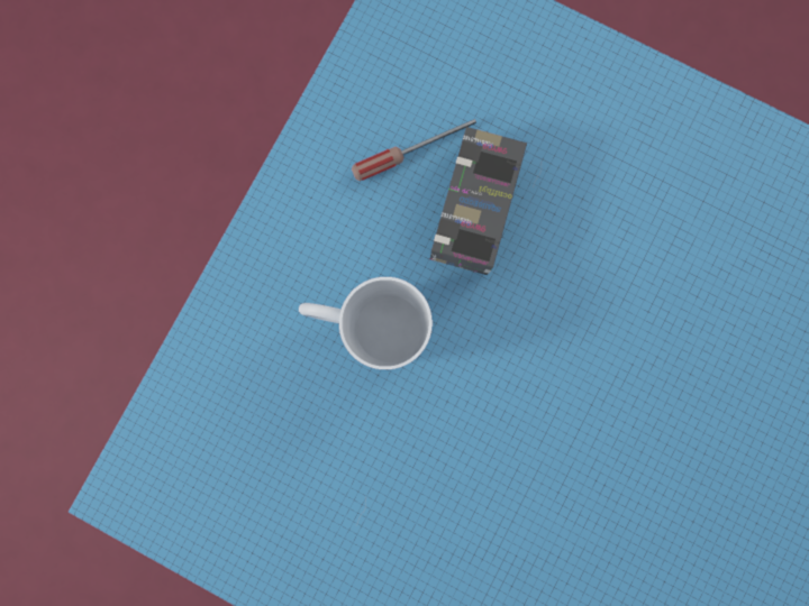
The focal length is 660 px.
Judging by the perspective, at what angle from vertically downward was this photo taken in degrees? 6
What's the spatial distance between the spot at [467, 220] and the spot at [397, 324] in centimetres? 12
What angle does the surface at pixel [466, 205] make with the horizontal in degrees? 0
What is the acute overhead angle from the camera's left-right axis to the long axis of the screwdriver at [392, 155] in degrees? 24
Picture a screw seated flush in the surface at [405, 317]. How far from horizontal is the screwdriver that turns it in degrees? 90
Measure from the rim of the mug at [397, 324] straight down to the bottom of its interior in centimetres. 8
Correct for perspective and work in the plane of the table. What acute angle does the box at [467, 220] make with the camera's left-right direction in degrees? 74
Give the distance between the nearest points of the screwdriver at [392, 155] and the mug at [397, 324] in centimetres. 11
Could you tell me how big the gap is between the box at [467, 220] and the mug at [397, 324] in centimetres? 4
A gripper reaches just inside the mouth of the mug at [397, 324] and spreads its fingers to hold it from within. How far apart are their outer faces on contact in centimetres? 7
